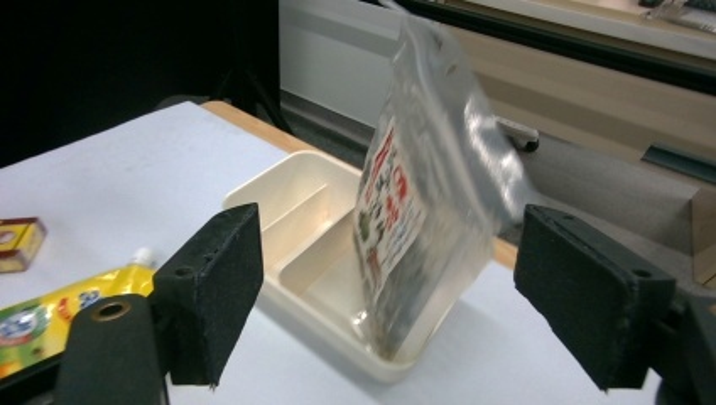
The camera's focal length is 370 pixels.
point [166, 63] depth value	1.51 m
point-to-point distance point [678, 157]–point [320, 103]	1.42 m
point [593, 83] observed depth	1.16 m
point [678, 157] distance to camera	1.12 m
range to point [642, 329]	0.06 m
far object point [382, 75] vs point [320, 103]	Point [320, 103]
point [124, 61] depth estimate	1.36 m
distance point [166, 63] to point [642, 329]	1.77 m
